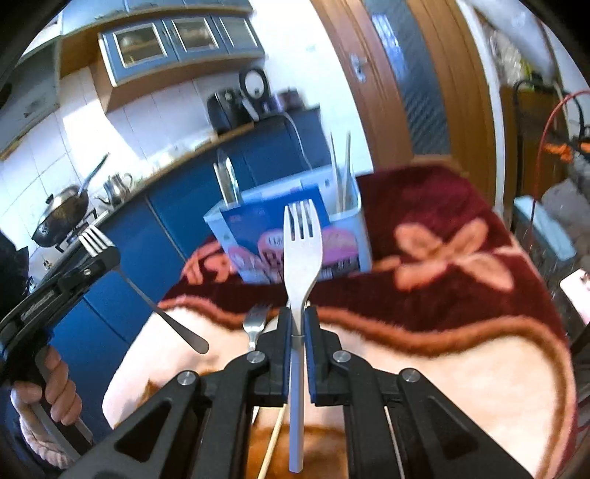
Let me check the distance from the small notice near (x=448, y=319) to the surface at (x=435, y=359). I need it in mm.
I don't see a small notice.
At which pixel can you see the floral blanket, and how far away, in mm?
(x=442, y=294), 185 millimeters
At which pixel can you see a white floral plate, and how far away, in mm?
I don't see the white floral plate anywhere in the frame.
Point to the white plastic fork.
(x=301, y=254)
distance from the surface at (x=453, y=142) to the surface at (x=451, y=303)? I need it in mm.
Estimated: 1328 millimeters.
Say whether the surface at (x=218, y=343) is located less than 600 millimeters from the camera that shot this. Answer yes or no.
yes
